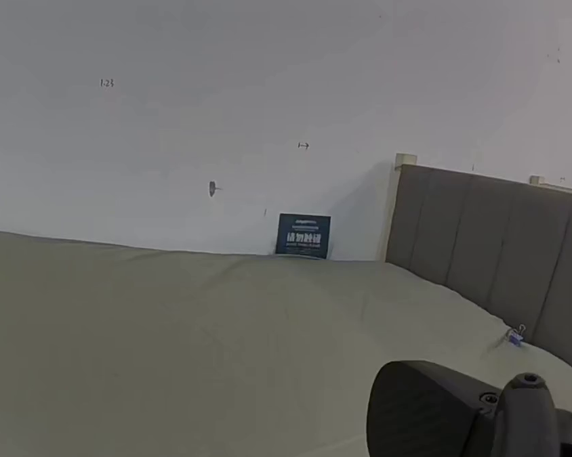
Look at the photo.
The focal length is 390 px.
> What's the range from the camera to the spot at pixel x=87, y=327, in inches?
21.6
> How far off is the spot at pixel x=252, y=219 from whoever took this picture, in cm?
119.3
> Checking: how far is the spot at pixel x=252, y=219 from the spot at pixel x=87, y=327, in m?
0.703
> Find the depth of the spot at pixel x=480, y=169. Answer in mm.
1462
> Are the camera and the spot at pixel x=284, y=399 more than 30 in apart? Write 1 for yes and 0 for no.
0
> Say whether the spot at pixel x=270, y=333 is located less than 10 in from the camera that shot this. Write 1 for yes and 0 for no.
0
